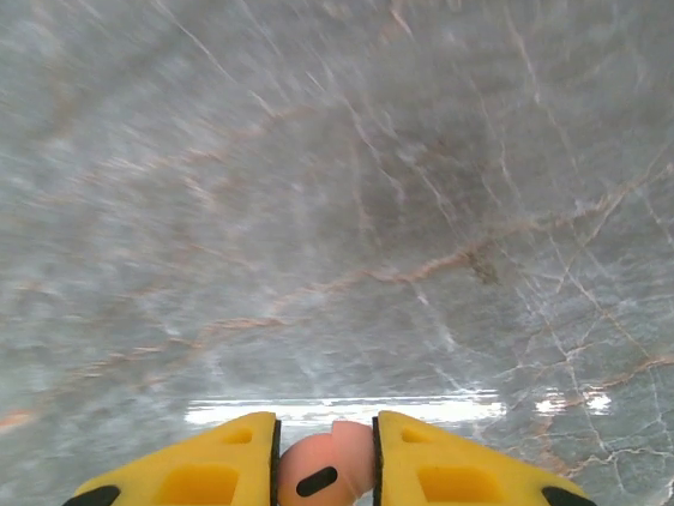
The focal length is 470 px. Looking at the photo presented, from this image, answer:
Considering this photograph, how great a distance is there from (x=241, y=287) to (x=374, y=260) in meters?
0.043

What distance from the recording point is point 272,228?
14.2cm

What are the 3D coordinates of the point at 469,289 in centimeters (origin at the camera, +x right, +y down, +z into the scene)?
(3.8, 1.0, 13.4)

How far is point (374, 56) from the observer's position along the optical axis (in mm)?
127

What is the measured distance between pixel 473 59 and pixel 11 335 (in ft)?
0.595

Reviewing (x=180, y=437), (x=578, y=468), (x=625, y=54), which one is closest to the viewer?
(x=625, y=54)

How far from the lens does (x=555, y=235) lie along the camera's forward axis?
0.417 feet

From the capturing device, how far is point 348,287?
14.1 centimetres

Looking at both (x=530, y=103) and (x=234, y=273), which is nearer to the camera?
(x=530, y=103)

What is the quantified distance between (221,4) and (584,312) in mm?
133

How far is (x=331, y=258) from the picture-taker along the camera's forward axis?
0.459 feet

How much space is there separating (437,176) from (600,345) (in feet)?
0.215

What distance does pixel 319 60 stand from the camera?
0.425 ft

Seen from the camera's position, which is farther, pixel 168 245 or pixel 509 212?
pixel 168 245

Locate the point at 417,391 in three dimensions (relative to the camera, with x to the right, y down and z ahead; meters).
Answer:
(0.025, 0.042, 0.143)

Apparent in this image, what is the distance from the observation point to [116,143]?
0.479 feet

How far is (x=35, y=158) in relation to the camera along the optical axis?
15.2cm
